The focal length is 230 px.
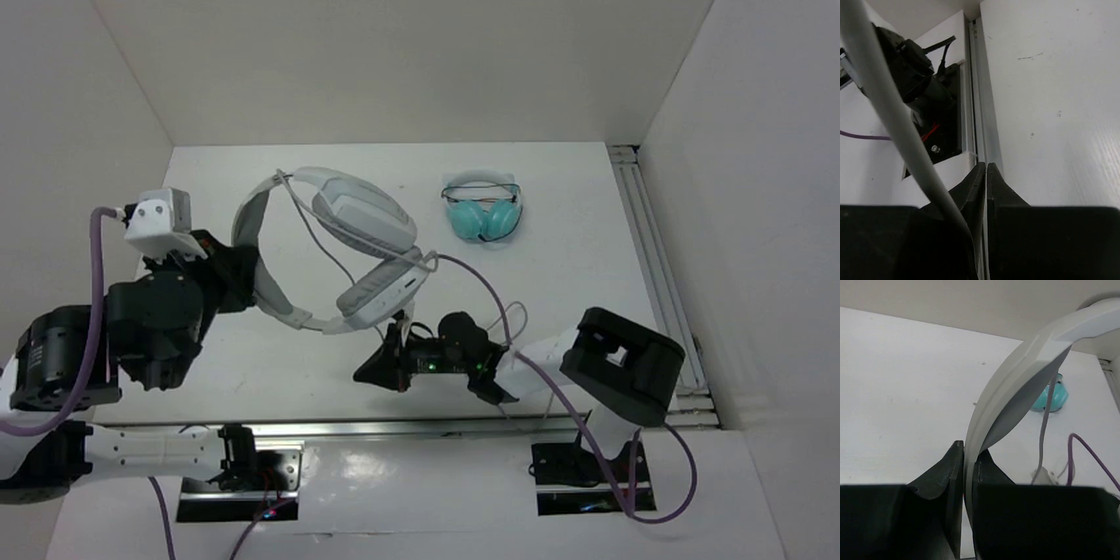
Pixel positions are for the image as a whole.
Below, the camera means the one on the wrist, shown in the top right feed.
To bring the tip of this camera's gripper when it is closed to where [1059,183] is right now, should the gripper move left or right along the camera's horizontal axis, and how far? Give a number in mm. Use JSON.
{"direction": "right", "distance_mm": 77}

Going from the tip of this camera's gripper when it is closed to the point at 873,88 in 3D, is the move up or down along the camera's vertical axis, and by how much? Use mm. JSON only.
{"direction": "up", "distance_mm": 29}

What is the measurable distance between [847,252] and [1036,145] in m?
0.247

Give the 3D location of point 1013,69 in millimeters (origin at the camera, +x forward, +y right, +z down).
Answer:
(351, 52, -110)

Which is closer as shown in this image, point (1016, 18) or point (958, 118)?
point (958, 118)

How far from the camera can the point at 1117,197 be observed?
0.633 feet

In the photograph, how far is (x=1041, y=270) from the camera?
0.028 meters

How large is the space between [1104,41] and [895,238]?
334 millimetres

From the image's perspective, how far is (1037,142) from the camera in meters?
0.265

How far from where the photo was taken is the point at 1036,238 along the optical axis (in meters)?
0.031

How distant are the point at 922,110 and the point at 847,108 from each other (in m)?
0.385

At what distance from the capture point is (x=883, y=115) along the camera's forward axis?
0.053 meters

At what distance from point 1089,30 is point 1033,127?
165 mm

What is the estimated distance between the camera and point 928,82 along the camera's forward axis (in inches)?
12.84

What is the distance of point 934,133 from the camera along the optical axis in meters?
0.363

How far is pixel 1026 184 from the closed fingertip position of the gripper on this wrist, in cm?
11.3

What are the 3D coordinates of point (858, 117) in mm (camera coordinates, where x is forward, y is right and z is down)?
(564, -290, -54)

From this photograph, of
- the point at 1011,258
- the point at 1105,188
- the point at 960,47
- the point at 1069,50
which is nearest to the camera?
the point at 1011,258

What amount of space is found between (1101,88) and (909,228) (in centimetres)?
27.5

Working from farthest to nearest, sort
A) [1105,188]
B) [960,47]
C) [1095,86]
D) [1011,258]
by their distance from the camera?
[960,47] → [1095,86] → [1105,188] → [1011,258]

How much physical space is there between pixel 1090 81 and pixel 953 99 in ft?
0.683

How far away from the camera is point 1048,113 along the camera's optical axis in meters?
0.276

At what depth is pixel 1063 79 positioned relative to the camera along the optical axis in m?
0.288

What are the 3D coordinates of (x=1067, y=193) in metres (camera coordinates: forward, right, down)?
(0.219, 0.085, 0.053)

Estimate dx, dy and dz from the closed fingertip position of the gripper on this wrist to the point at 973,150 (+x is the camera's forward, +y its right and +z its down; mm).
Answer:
(168, -12, -4)

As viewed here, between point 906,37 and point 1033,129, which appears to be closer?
point 1033,129

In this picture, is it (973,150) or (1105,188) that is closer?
(1105,188)
